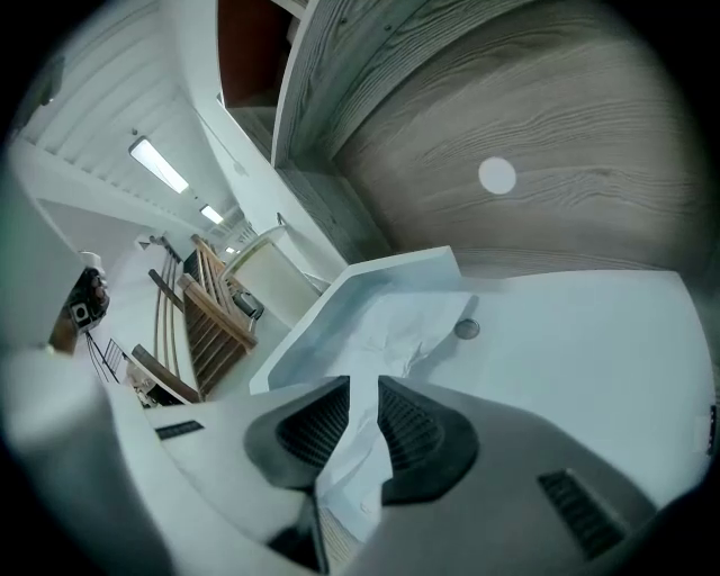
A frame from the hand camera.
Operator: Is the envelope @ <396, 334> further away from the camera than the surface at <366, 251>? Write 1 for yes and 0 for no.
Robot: 0
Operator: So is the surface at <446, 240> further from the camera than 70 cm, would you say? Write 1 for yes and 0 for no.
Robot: 0
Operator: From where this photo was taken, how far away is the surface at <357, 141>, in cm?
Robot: 25.8 cm.
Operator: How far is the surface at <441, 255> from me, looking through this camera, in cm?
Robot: 20.3 cm.
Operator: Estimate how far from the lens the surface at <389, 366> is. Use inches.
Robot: 7.7 in.
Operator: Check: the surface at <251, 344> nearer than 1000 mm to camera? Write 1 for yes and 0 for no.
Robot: 0
